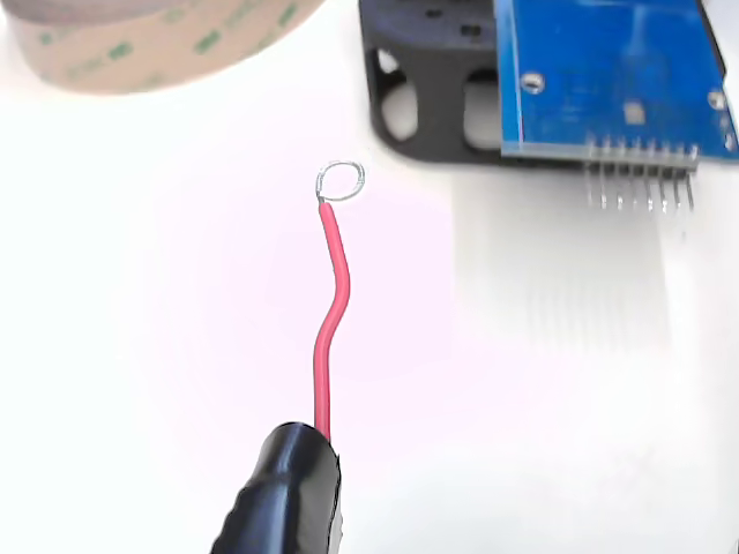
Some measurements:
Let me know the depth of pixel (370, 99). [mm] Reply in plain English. Measured from the camera, pixel (370, 99) is 344 mm away.
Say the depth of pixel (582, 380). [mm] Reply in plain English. The distance between the lens and pixel (582, 380) is 292 mm.
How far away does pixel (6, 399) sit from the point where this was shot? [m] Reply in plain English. From the viewpoint of this photo, pixel (6, 399) is 0.301 m away.
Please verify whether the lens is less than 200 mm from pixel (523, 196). no
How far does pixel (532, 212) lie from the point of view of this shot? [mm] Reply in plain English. The range from the camera to pixel (532, 212) is 332 mm.
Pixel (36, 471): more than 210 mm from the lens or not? yes
